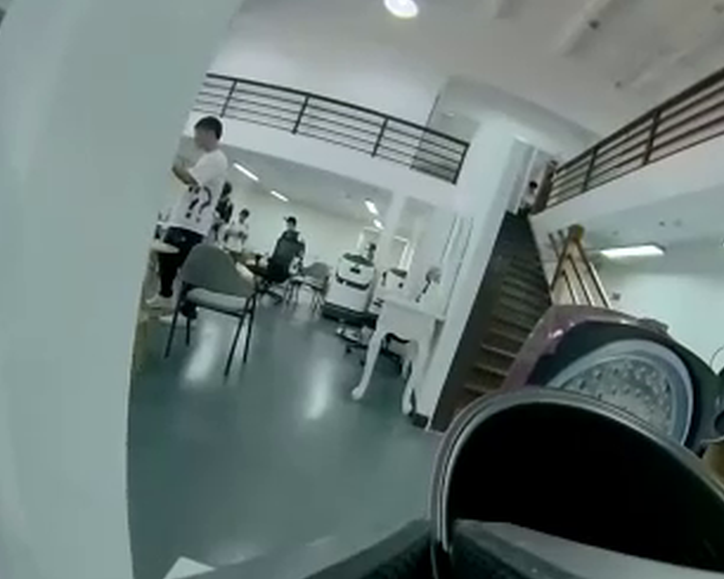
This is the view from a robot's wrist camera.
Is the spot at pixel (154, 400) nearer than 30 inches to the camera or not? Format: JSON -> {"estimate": false}
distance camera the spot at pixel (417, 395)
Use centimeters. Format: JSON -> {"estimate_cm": 239.3}
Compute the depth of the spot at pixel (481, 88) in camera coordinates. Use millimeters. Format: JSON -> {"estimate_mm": 5446}
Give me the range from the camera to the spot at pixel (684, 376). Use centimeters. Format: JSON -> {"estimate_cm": 24.3}
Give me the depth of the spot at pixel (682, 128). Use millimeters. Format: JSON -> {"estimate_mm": 2439}
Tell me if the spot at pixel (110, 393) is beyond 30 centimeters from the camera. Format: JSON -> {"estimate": true}
